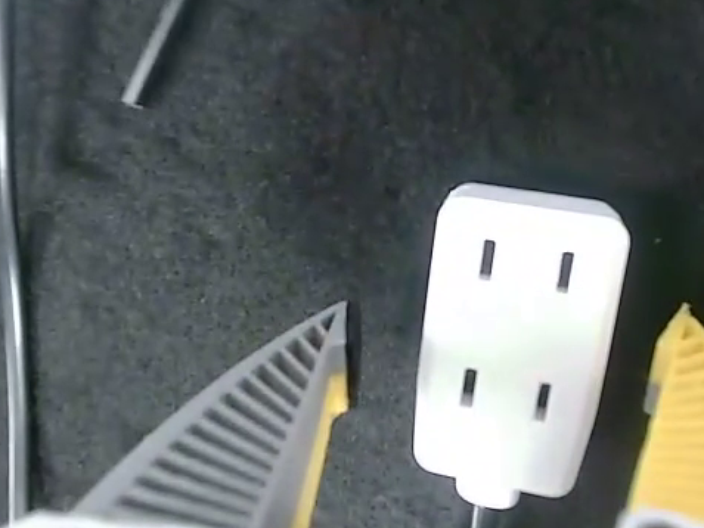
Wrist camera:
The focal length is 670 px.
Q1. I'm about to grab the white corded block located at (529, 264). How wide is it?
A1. ~3 centimetres

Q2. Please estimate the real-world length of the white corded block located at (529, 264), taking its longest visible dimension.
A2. ~6 centimetres

